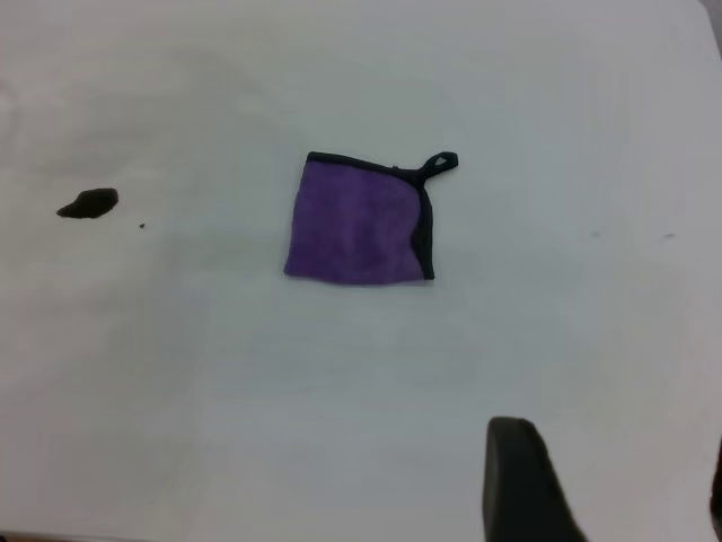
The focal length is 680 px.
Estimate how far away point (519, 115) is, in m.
0.626
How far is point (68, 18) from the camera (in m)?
0.693
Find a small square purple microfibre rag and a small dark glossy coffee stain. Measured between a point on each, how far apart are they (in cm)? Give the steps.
Small square purple microfibre rag: at (359, 220), depth ~ 56.6 cm
Small dark glossy coffee stain: at (87, 204), depth ~ 58.0 cm
Difference across the image ~ 22.8 cm
Depth difference = 58.0 - 56.6 = 1.4 cm
Straight-line distance = sqrt(difference across the image**2 + depth difference**2) = sqrt(22.8**2 + 1.4**2) = 22.8 cm
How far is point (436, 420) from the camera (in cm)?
48.5
